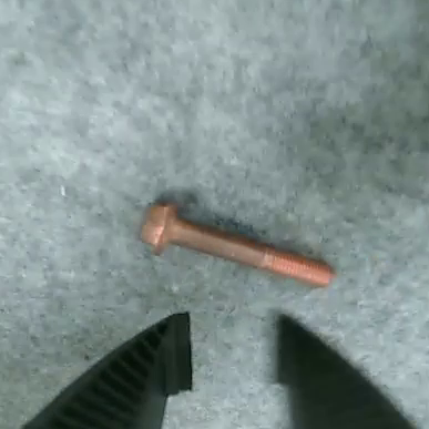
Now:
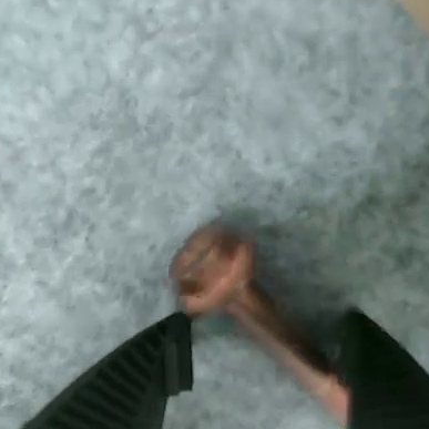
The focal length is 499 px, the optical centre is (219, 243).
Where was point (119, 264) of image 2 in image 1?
[168, 80]
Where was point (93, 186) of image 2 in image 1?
[146, 19]
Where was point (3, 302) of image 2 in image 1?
[91, 123]
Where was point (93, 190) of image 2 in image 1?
[146, 22]
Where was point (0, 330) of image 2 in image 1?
[89, 148]
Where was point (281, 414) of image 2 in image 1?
[296, 195]
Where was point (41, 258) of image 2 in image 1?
[114, 83]
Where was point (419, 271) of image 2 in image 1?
[378, 56]
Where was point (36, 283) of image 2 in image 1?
[112, 104]
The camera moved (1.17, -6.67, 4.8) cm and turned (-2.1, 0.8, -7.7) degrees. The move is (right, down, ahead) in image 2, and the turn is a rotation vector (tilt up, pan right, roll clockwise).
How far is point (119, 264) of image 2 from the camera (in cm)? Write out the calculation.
Same point in image 1: (168, 80)
Lens distortion: small
Without the rotation = (168, 80) rotated by (2.1, -0.8, 7.7) degrees = (184, 53)
Disparity in y = 53 − 264 = -211 px
Pixels from centre = 53 − 243 = -190 px
Depth = (focal length × move down − pixels from centre × move ahead) ÷ disparity = (499 × (-6.67) − (-190) × 4.8) ÷ (-211) = (-3328.33 − (-912)) ÷ (-211) = -2416.33 ÷ (-211) = 11.5 cm
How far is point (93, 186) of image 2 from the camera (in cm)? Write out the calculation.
Same point in image 1: (146, 19)
Lens distortion: small
Without the rotation = (146, 19) rotated by (2.1, -0.8, 7.7) degrees = (170, -12)
Disparity in y = -12 − 186 = -198 px
Pixels from centre = -12 − 243 = -255 px
Depth = (focal length × move down − pixels from centre × move ahead) ÷ disparity = (499 × (-6.67) − (-255) × 4.8) ÷ (-198) = (-3328.33 − (-1224)) ÷ (-198) = -2104.33 ÷ (-198) = 10.6 cm
